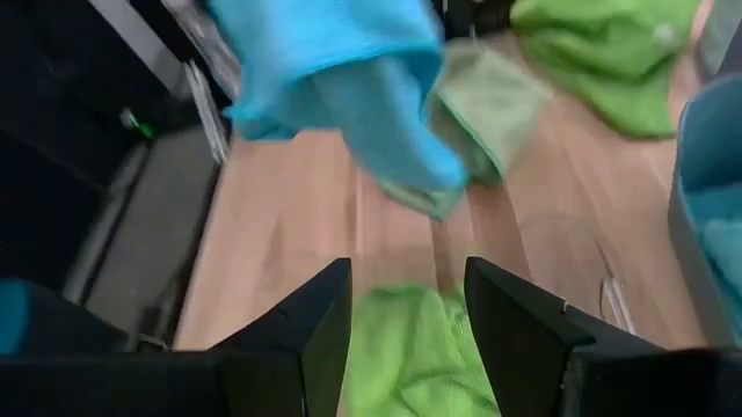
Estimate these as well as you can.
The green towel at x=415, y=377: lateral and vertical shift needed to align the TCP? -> It needs 1.5 cm right and 14.5 cm down.
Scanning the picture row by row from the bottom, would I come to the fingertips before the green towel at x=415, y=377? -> No.
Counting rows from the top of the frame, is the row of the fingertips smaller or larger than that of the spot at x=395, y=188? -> The row number is larger for the fingertips.
